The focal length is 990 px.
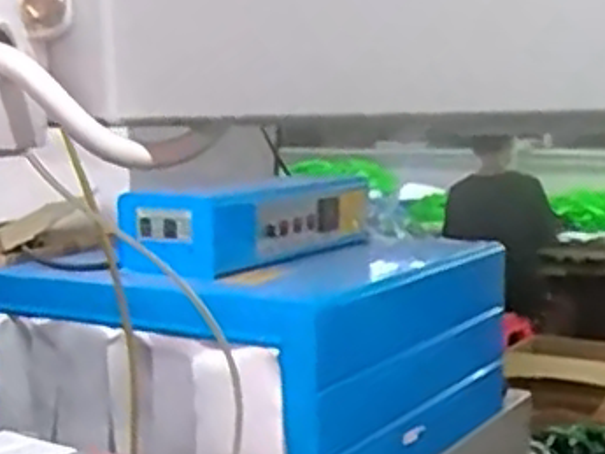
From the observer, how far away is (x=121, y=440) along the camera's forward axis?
178.6 centimetres

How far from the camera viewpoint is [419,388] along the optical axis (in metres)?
1.991

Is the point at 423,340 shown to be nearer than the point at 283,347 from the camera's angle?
No

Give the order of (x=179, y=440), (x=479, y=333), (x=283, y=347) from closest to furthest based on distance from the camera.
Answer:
(x=283, y=347), (x=179, y=440), (x=479, y=333)

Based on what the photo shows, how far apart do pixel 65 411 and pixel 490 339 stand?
101.5 cm

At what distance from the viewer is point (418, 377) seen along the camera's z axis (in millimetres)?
1984

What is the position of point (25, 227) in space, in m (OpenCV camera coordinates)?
(-0.648, 0.000, 2.283)

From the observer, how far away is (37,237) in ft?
7.309

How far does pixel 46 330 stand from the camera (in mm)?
1805

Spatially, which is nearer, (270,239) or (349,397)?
(349,397)

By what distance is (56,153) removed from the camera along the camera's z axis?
2.190 metres

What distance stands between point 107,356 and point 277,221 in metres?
0.460

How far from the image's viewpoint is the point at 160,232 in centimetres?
189.6

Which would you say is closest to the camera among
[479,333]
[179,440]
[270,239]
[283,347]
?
[283,347]

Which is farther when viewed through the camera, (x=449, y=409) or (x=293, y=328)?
(x=449, y=409)

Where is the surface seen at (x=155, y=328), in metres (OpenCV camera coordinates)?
(-0.257, 0.178, 1.722)

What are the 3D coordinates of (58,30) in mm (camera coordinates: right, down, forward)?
(-63, -51, 254)

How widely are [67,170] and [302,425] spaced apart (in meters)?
0.936

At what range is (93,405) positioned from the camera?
1795mm

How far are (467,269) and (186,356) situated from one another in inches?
29.55

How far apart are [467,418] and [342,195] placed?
21.83 inches

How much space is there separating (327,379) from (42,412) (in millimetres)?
548

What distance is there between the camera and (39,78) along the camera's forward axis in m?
0.232
